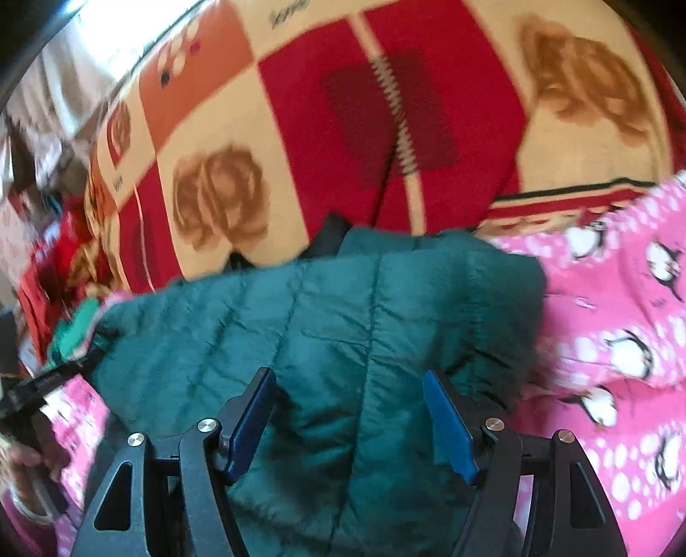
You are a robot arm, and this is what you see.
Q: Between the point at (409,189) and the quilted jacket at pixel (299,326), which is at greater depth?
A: point at (409,189)
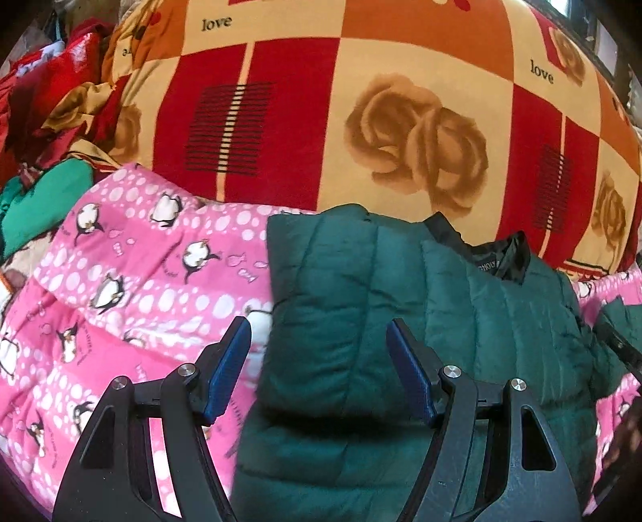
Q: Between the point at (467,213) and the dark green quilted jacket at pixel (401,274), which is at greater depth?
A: point at (467,213)
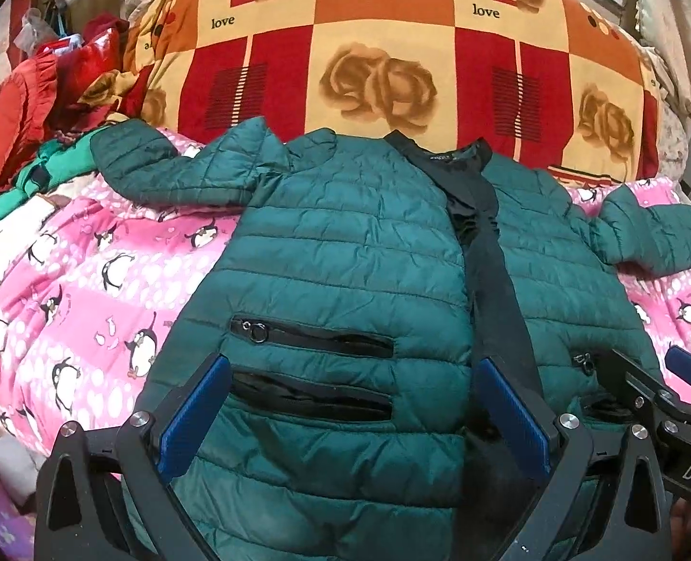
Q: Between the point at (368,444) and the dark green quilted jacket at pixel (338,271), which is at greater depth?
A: dark green quilted jacket at pixel (338,271)
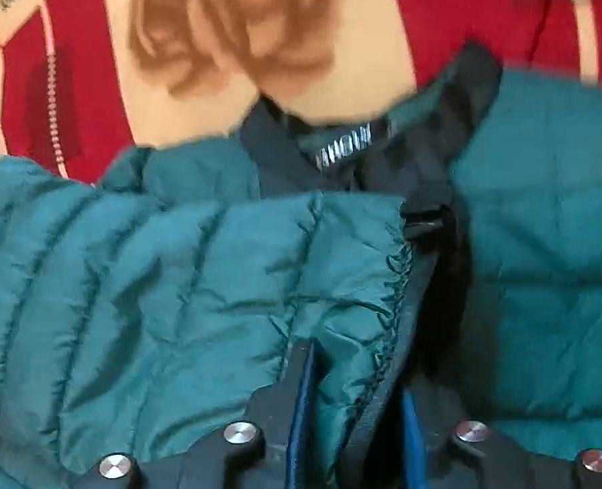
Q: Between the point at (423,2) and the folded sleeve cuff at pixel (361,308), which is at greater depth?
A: point at (423,2)
